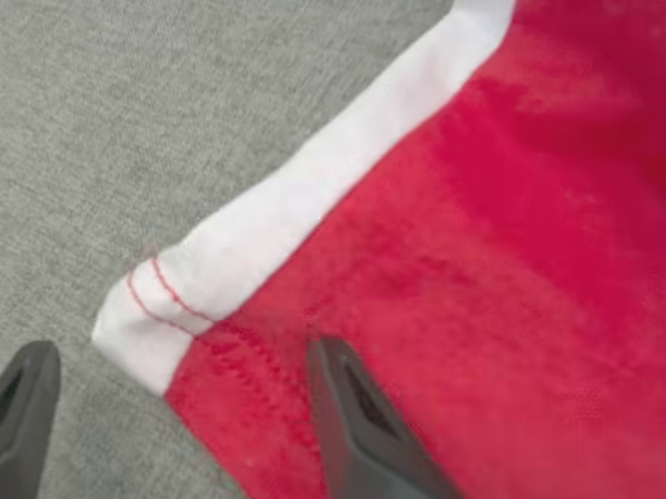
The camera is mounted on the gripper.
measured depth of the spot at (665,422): 98 millimeters
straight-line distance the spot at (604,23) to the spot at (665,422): 58 millimeters
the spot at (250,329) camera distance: 103 millimeters
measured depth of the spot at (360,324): 104 millimeters
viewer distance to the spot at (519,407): 99 millimeters
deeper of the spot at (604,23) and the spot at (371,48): The spot at (371,48)
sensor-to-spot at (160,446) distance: 103 millimeters
